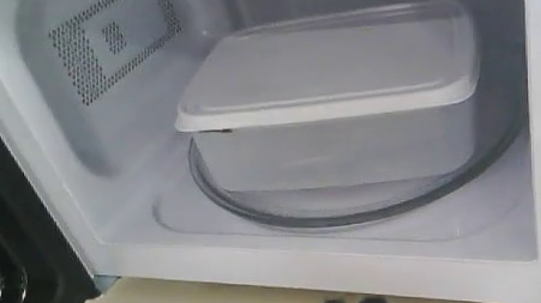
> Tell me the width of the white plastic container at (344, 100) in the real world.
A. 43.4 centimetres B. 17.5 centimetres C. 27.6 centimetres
B
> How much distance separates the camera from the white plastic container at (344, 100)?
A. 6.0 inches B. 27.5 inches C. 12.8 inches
C
